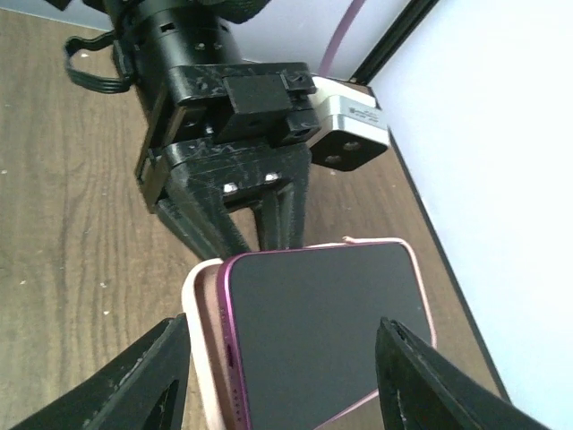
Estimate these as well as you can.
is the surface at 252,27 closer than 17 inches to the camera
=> No
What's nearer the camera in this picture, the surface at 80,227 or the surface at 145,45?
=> The surface at 145,45
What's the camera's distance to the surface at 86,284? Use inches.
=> 12.7 inches
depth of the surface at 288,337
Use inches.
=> 5.5 inches
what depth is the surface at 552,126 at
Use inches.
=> 18.1 inches
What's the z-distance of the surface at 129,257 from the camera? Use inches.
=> 13.8 inches
